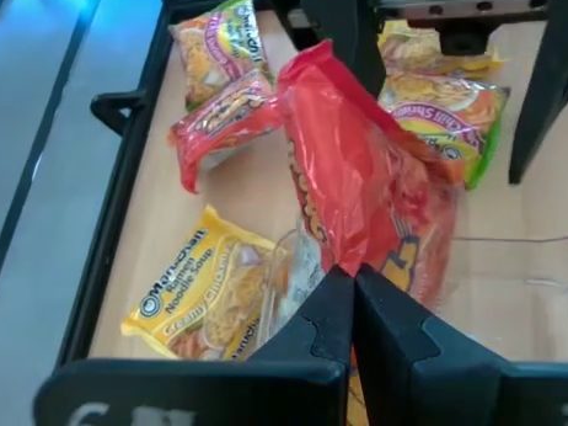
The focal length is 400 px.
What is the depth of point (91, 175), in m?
1.67
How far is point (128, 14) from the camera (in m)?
2.02
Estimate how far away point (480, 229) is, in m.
0.37
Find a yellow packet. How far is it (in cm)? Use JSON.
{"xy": [193, 319], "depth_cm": 36.8}
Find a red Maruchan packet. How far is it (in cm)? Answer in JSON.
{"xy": [376, 184], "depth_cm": 10.9}
